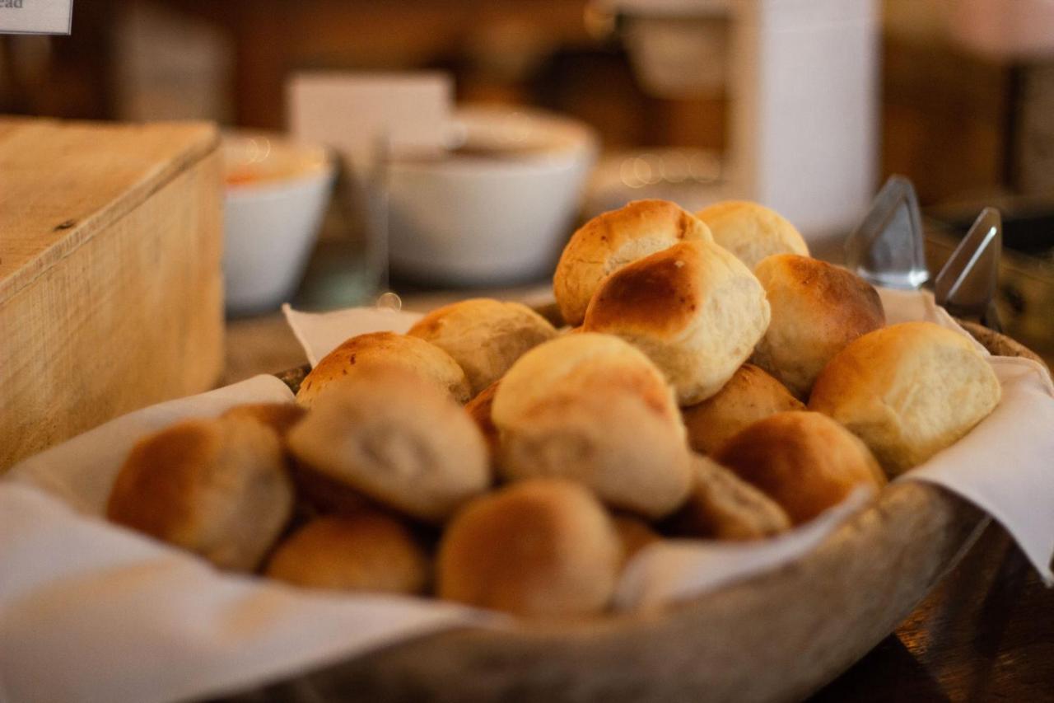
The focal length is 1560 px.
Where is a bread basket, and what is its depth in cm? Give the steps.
Pixel: (692, 634)
Edges: (230, 696), (983, 526)
Size in the image = sqrt((983 - 230)^2 + (696 - 526)^2) = 772 px
Real size ≈ 23.7 cm
Distance = focal length * real size / size in the image = 1560 * 23.7 / 772 = 47.9 cm
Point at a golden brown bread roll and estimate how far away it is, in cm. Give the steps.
Pixel: (395, 442)
Edges: (309, 413), (488, 476)
Size in the image = sqrt((488 - 309)^2 + (476 - 413)^2) = 190 px
Real size ≈ 6.0 cm
Distance = focal length * real size / size in the image = 1560 * 6.0 / 190 = 49.3 cm
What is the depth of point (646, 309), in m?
0.59
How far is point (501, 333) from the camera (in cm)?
68.6
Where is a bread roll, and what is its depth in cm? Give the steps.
Pixel: (594, 424)
Edges: (508, 372), (687, 478)
Size in the image = sqrt((687 - 508)^2 + (478 - 372)^2) = 208 px
Real size ≈ 6.8 cm
Distance = focal length * real size / size in the image = 1560 * 6.8 / 208 = 51.0 cm
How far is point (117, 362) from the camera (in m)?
0.75
